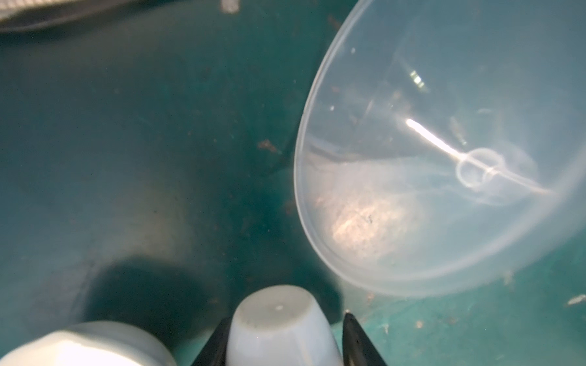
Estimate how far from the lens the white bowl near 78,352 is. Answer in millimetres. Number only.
64
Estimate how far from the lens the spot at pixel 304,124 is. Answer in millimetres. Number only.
74
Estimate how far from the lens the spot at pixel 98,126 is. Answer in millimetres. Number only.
68
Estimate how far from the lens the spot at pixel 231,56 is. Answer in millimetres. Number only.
67
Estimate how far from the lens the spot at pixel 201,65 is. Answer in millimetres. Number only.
67
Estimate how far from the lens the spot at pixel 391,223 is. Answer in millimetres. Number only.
86
